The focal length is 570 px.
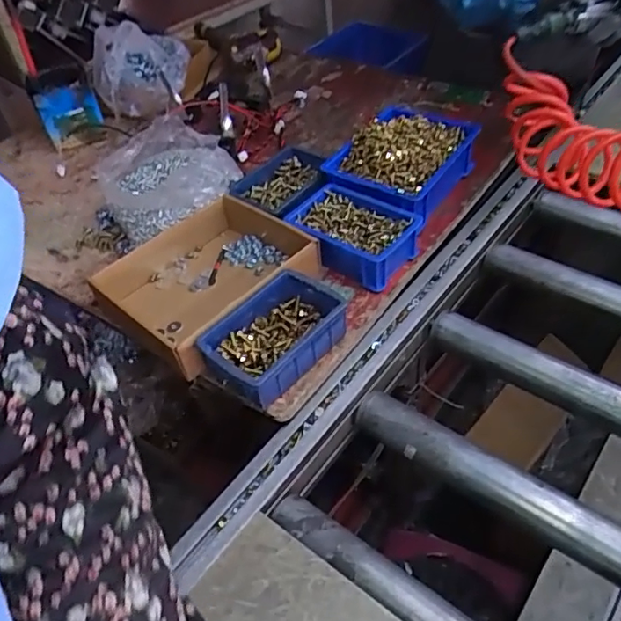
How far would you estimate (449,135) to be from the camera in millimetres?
784

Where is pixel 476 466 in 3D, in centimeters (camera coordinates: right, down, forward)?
(16.3, 15.4, 55.8)

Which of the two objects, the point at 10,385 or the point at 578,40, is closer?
the point at 10,385

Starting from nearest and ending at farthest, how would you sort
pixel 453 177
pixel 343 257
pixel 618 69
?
pixel 343 257, pixel 453 177, pixel 618 69

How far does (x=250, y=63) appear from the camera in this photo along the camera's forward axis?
1116mm

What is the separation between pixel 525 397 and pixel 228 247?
611mm

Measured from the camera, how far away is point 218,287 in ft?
2.33

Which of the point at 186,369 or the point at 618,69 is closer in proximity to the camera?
the point at 186,369

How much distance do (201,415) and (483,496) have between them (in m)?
0.66

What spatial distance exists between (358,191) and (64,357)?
20.81 inches

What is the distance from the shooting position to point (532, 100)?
2.097 feet

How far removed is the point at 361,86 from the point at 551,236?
491mm

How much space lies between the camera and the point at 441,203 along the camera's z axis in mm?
770

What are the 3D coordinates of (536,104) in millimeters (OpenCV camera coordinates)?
(249, -226, 622)

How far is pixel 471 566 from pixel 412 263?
25.15 inches

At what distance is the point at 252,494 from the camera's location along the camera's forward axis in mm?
544

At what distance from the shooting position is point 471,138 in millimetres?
784

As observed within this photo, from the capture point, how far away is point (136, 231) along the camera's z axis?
743mm

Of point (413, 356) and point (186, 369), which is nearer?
point (186, 369)

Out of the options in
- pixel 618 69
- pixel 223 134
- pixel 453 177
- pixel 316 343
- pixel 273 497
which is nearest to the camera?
pixel 273 497

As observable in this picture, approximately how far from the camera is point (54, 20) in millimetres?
2041

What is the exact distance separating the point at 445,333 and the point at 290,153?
36.4cm

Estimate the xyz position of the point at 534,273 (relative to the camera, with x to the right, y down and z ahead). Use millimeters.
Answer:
(290, -47, 735)
